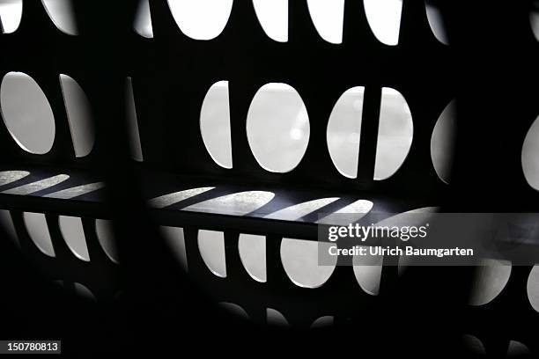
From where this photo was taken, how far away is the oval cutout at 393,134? 184.5 cm
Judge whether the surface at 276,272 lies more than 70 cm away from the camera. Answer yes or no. Yes
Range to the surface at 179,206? 110.7 cm
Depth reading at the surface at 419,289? 112.2 cm
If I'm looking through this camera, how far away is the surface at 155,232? 115.7 cm
